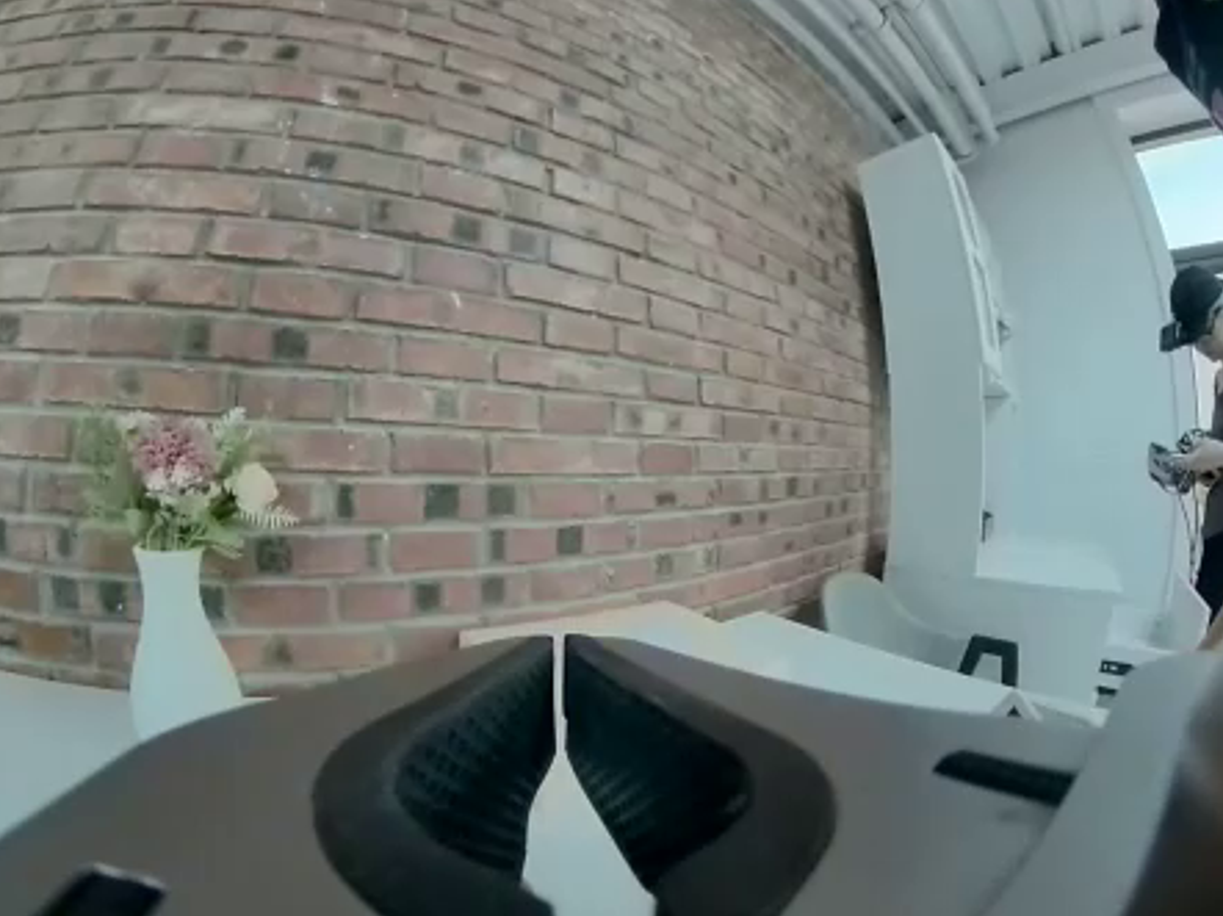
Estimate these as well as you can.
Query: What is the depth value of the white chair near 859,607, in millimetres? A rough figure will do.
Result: Approximately 826 millimeters.
